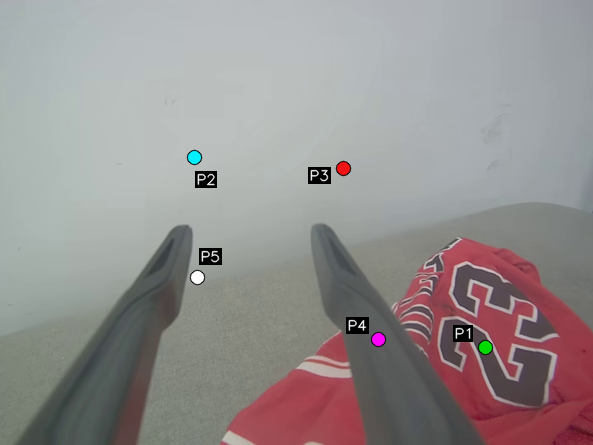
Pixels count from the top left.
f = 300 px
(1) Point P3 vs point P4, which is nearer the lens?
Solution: point P4
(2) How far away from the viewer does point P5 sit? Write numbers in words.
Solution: sixty-one centimetres
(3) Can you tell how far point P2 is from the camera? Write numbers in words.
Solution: fifty-three centimetres
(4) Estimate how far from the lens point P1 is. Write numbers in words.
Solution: twenty-five centimetres
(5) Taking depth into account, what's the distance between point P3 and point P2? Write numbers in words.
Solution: thirty-one centimetres
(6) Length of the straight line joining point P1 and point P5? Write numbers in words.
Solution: fifty centimetres
